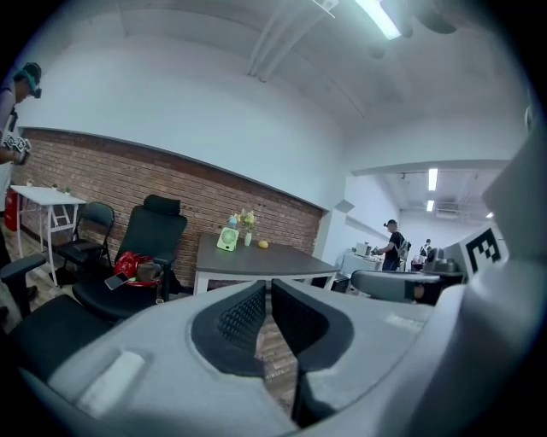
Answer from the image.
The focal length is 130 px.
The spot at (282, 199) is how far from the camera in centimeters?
around 170 cm
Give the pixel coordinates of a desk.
(255, 259)
